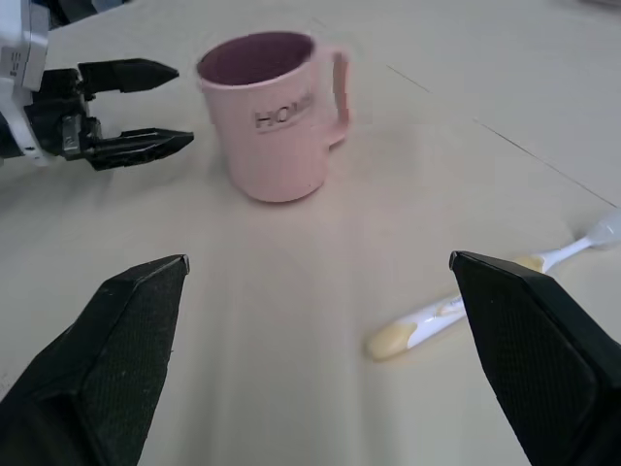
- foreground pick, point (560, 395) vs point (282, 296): point (560, 395)
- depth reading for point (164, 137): 27.9 cm
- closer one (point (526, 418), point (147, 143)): point (526, 418)
